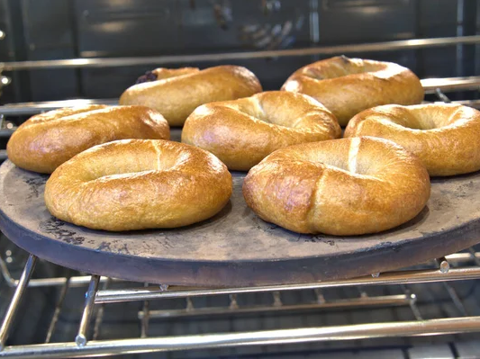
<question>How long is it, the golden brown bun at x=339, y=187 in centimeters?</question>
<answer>10.7 centimetres</answer>
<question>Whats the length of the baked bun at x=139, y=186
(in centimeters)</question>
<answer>10.9 centimetres</answer>
